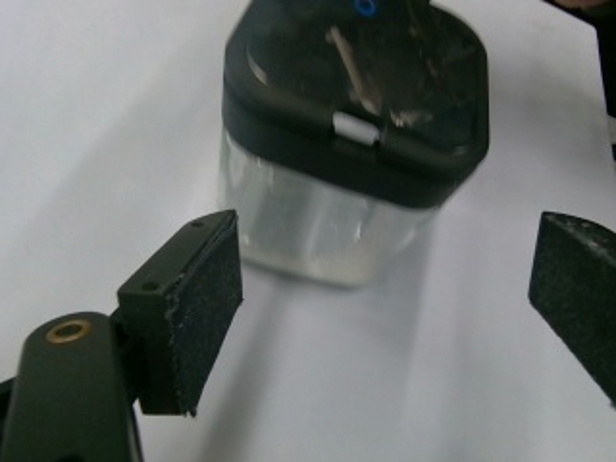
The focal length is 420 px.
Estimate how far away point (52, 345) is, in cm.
6.2
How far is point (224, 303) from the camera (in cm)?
9.2
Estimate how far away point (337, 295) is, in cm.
17.5
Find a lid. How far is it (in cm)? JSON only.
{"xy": [357, 89], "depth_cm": 11.0}
